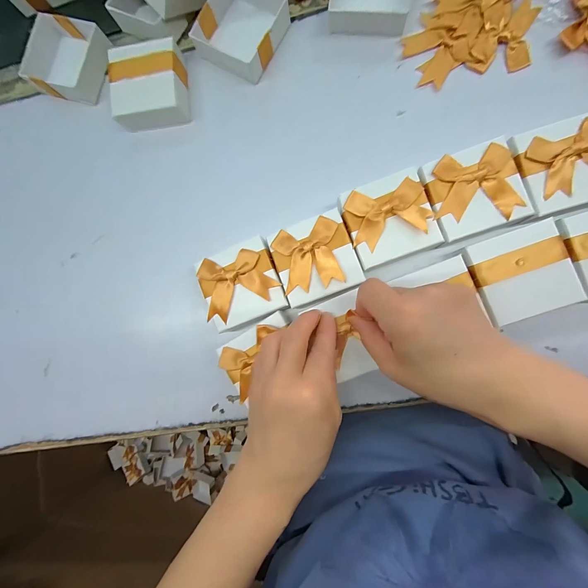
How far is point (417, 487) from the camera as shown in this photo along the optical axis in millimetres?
222

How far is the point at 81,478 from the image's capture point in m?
0.916

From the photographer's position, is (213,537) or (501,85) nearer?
(213,537)

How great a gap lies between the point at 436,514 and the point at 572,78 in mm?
371

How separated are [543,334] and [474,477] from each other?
0.139 meters

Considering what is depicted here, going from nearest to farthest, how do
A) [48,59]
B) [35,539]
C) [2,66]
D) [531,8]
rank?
[531,8] → [48,59] → [2,66] → [35,539]

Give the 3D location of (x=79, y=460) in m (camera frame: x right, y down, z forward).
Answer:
(-0.693, 0.538, 0.929)

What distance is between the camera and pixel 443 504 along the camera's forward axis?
0.696 feet

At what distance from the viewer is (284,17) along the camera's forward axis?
27.3 cm

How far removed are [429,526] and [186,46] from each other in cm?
46.8

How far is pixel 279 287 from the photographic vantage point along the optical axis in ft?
0.834

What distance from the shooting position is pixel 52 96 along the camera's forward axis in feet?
1.035

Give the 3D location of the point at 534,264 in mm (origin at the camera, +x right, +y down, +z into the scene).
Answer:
(191, -23, 228)

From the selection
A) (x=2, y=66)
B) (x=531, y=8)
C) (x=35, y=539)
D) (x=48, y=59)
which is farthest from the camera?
(x=35, y=539)

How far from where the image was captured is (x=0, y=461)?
0.723 m

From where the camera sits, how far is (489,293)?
230mm

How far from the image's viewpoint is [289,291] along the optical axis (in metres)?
0.252

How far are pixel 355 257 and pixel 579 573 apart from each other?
22.8cm

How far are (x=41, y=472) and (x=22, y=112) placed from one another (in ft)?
3.127

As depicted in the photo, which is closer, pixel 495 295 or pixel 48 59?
pixel 495 295

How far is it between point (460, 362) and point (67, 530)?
1177 mm

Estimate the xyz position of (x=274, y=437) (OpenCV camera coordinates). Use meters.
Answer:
(-0.013, 0.096, 0.192)
